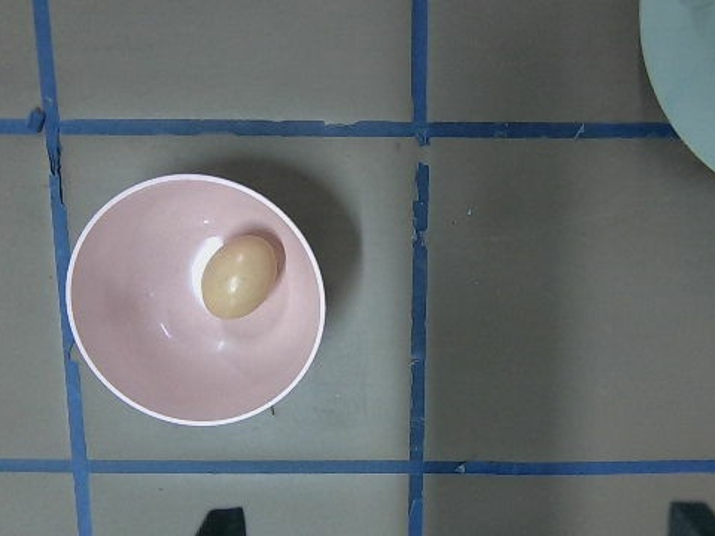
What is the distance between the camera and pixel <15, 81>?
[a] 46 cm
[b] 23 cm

a

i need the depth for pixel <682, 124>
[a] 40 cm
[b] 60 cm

a

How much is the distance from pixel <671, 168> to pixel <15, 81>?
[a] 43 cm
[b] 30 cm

a

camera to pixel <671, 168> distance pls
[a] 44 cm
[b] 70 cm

a

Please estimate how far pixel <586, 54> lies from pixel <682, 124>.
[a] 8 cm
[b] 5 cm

a

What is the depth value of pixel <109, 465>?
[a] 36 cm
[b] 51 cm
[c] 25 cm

b

